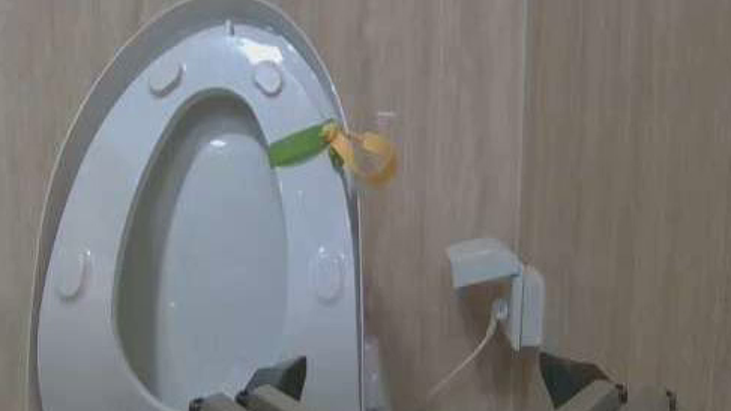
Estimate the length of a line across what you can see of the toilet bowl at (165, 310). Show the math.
Actual size ≈ 39.5 cm
Edge pixels: (38, 268), (363, 376)
Size in the image = √((363 − 38)² + (376 − 268)²) = 342 px
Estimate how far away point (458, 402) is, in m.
1.006
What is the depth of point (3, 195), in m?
0.916
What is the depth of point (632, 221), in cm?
56.6
